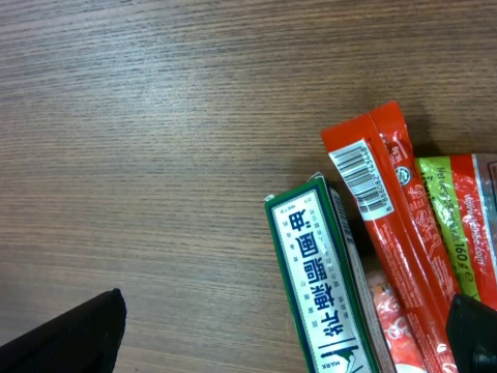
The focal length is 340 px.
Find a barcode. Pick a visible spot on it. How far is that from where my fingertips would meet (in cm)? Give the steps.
Where the fingertips would meet: at (285, 308), depth ≈ 9.5 cm
Barcode: at (352, 159), depth ≈ 14.2 cm
Forward = object depth − fingertip depth = 14.2 − 9.5 = 4.7 cm
Right of the fingertips ≈ 2.8 cm
Down from the fingertips ≈ -4.6 cm
Straight-line distance = √(forward² + right² + down²) = √(4.7² + 2.8² + (-4.6)²) = 7.1 cm
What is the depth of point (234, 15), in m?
0.158
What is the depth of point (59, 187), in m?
0.215
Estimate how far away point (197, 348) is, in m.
0.230
